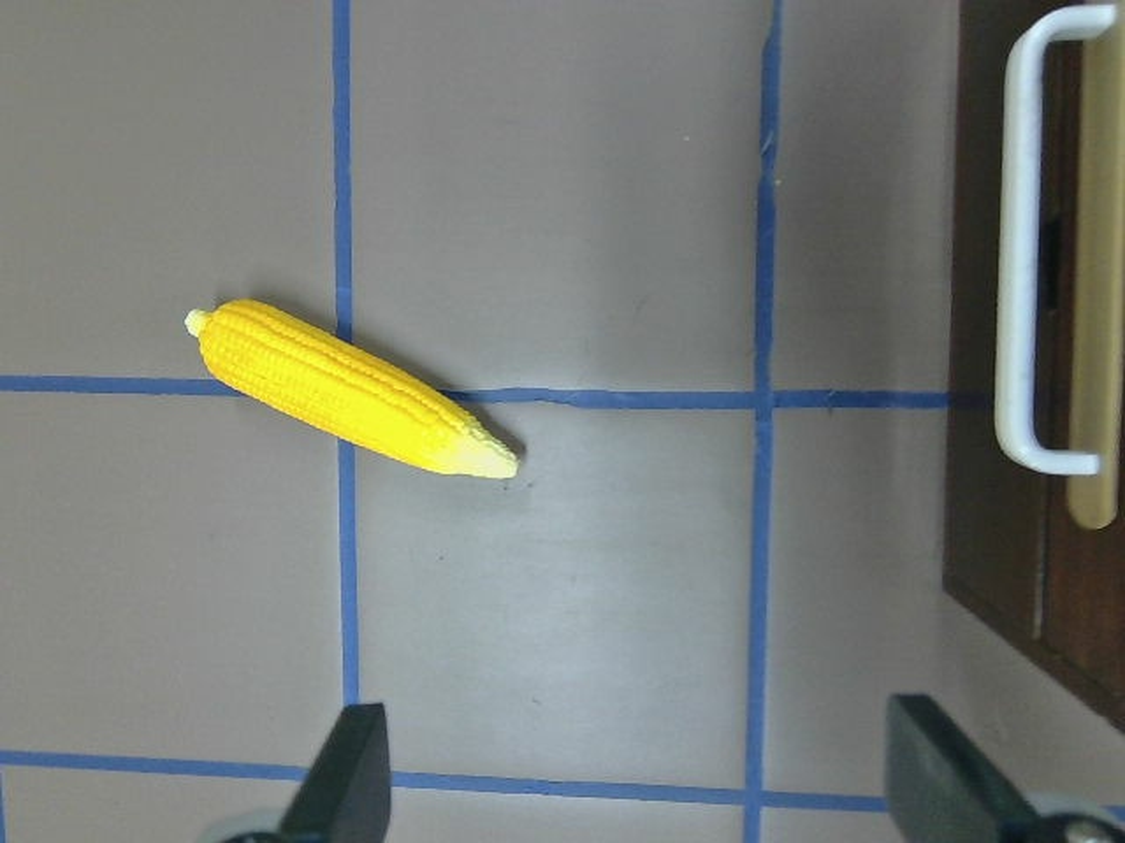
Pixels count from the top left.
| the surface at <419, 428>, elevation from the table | 4.8 centimeters. |
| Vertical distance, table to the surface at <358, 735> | 34.2 centimeters. |
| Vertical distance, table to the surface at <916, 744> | 33.8 centimeters. |
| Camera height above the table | 46.0 centimeters. |
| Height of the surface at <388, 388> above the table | 4.6 centimeters. |
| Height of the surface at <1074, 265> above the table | 13.5 centimeters. |
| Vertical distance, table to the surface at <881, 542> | 0.0 centimeters. |
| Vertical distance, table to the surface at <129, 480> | 0.0 centimeters. |
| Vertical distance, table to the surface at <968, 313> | 1.7 centimeters. |
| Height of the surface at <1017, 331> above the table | 14.4 centimeters. |
